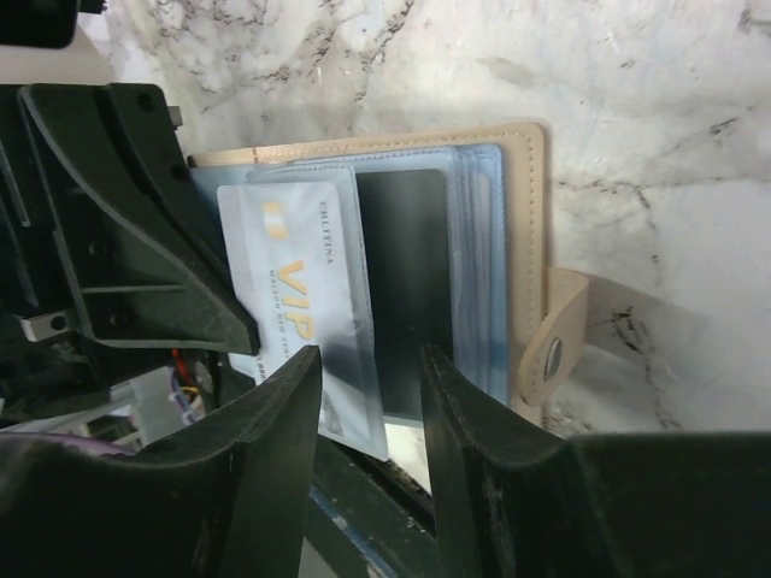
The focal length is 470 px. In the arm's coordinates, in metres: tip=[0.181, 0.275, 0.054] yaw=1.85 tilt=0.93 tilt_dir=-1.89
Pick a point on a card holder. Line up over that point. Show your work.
Card holder: at (547, 295)
Spot straight below the gripper: (369, 354)
Offset right in the image ≈ 0.036 m
Offset up in the image ≈ 0.020 m
Image right, in the arm's axes = (cos(yaw), sin(yaw)) = (cos(1.85), sin(1.85)) = (-0.276, 0.961)
Image up, in the arm's axes = (-sin(yaw), cos(yaw)) = (-0.961, -0.276)
Move = offset right × image right + offset up × image up = 0.036 × (-0.276, 0.961) + 0.020 × (-0.961, -0.276) = (-0.029, 0.029) m
Target = tip + move = (0.181, 0.275) + (-0.029, 0.029) = (0.152, 0.304) m
Length of the move = √((-0.029)² + 0.029²) = 0.041 m
Lined up before the move (within 0.02 m)? 0.041 ≥ 0.02, so no
